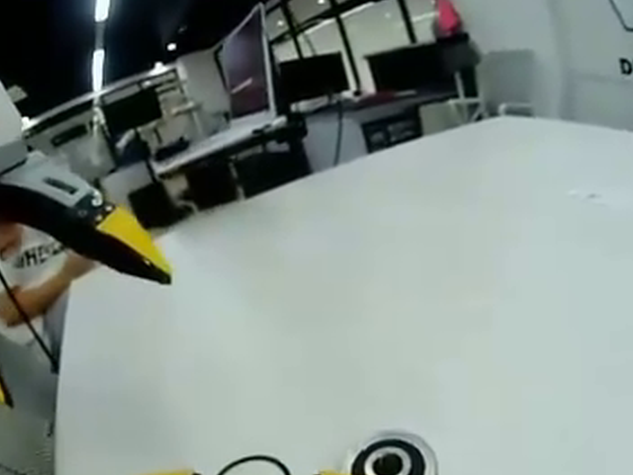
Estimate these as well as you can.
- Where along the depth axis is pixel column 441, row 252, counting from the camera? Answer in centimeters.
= 32.6
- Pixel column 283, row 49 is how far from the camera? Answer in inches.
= 163.5
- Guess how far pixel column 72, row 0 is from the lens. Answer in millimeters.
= 2252
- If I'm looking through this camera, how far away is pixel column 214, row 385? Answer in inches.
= 9.0
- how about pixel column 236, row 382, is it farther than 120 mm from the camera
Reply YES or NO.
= YES
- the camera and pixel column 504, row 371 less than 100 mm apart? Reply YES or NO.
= NO
